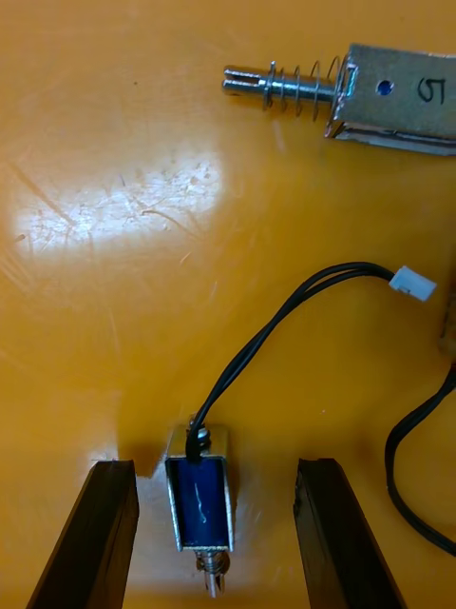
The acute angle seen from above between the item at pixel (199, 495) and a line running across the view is 85 deg.
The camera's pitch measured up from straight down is 15 deg.
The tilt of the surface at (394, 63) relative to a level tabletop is 2 deg.
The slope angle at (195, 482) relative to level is 2 deg.
